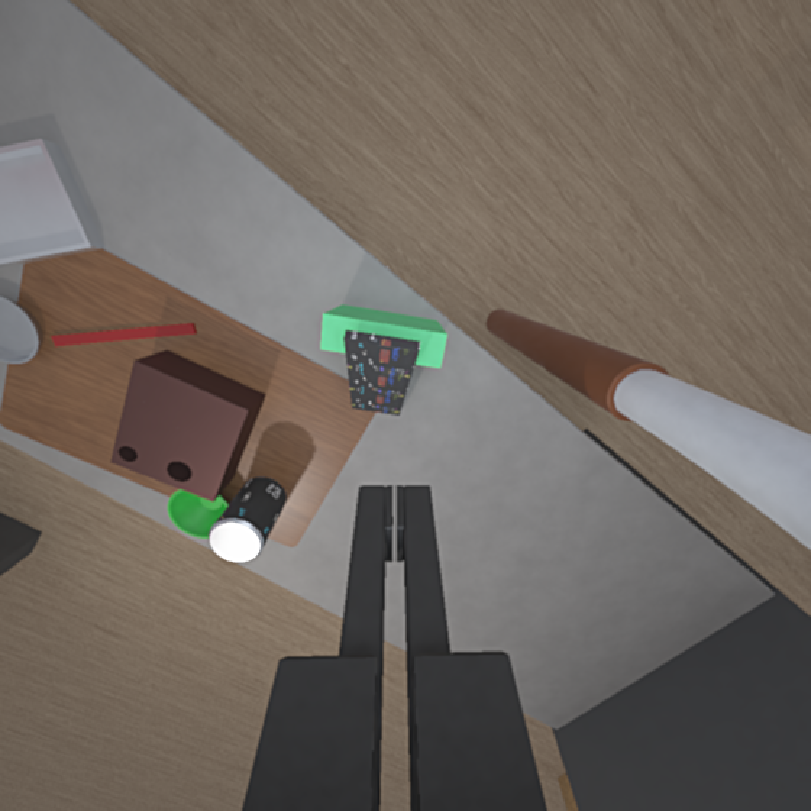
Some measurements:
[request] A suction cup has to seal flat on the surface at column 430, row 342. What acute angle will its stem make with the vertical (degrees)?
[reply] 0 degrees
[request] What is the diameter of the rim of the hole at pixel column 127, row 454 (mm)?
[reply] 25 mm
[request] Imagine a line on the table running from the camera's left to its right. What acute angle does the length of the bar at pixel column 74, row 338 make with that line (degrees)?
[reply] 5 degrees
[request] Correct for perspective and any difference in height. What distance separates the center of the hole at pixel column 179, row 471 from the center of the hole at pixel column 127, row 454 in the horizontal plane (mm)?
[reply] 70 mm
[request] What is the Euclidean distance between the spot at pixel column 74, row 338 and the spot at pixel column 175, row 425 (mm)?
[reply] 191 mm
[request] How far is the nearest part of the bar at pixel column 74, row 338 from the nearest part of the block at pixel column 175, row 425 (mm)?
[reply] 18 mm
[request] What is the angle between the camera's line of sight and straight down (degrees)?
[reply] 21 degrees
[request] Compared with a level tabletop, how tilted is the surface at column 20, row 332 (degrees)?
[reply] 0 degrees
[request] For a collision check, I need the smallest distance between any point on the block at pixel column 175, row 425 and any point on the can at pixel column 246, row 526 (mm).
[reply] 20 mm
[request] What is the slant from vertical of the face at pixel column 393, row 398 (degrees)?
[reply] 41 degrees
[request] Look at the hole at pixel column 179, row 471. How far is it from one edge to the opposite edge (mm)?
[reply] 34 mm
